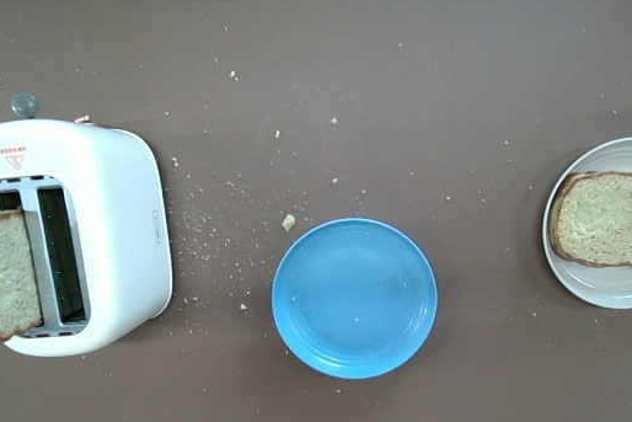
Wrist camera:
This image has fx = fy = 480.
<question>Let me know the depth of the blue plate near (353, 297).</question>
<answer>23.3 in</answer>
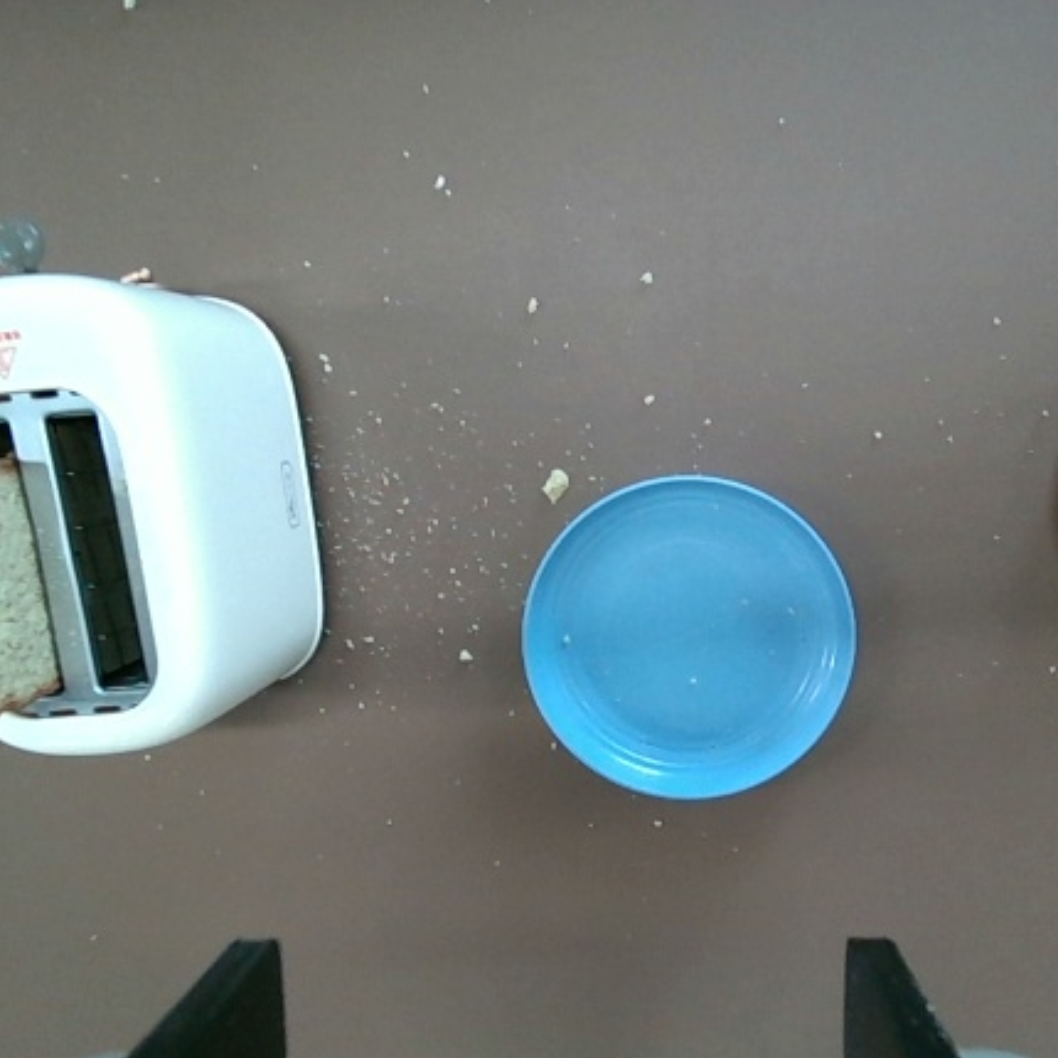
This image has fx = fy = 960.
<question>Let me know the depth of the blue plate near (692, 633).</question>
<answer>23.1 in</answer>
